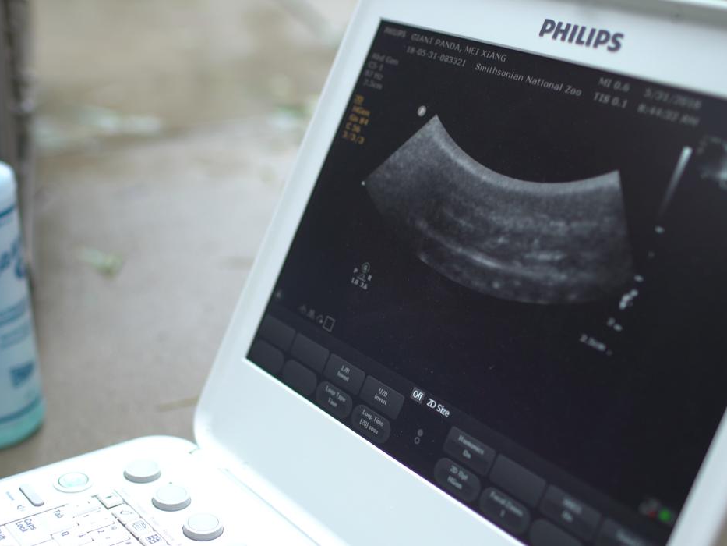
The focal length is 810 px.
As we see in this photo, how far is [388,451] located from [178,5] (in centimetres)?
206

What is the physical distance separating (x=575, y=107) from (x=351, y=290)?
0.17 metres

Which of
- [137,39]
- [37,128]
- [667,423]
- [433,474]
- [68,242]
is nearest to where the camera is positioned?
[667,423]

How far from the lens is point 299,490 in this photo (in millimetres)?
505

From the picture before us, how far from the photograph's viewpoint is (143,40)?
196 cm

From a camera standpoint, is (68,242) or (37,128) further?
(37,128)

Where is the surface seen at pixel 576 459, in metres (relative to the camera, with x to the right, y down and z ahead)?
(0.10, 0.09, 0.41)

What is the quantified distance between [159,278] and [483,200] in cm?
61

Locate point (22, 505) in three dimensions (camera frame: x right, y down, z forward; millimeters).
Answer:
(-198, 135, 466)

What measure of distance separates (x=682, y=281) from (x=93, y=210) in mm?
932

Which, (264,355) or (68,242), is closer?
(264,355)

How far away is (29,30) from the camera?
133 cm

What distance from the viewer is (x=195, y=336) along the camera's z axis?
87 centimetres

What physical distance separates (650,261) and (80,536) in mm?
335

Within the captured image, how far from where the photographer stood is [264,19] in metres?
2.17

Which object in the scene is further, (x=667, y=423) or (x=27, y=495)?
(x=27, y=495)

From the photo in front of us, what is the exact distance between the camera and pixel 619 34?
1.38ft

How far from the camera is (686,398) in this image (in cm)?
38

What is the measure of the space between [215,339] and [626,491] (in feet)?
1.84

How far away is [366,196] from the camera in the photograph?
509 millimetres

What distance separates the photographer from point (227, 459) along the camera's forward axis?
542 millimetres

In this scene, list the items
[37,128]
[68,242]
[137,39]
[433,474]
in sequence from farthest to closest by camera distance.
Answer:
[137,39], [37,128], [68,242], [433,474]

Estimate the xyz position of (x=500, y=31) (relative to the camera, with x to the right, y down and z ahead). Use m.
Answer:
(0.08, -0.14, 0.47)
